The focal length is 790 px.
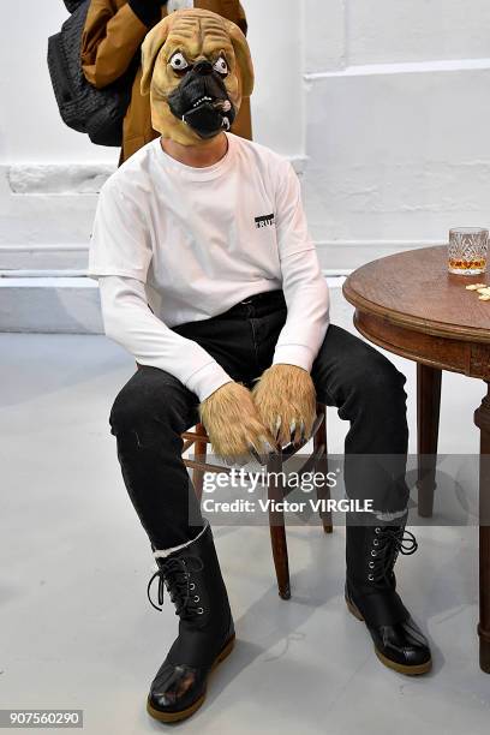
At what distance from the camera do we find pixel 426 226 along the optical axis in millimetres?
3621

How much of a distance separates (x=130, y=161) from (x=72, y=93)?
0.96 metres

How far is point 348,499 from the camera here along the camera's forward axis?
63.2 inches

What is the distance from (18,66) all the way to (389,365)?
3321mm

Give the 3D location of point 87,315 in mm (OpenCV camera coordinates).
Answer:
(-815, -270, 4086)

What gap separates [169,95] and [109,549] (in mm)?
1152

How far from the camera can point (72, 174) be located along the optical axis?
412 centimetres

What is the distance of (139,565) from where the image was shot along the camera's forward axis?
2.00 m

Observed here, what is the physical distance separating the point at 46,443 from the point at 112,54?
1304 mm

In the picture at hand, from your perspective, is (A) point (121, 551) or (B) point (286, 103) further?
(B) point (286, 103)

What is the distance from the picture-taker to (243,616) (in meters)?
1.78

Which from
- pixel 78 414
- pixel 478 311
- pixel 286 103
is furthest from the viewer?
pixel 286 103

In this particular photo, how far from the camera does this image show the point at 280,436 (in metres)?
1.50

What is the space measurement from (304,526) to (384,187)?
6.48ft

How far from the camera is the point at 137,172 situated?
5.41ft

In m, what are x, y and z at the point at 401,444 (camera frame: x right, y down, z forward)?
(0.30, 0.15, 1.54)

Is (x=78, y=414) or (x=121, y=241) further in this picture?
(x=78, y=414)

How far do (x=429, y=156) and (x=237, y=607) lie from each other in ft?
7.93

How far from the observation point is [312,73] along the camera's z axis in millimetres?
3547

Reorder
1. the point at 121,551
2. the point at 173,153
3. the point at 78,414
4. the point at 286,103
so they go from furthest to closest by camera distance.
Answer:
the point at 286,103, the point at 78,414, the point at 121,551, the point at 173,153

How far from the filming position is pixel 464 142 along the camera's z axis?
3465 millimetres

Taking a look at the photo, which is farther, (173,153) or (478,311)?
(173,153)

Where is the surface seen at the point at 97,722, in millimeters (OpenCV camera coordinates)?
(-276, 667, 1487)
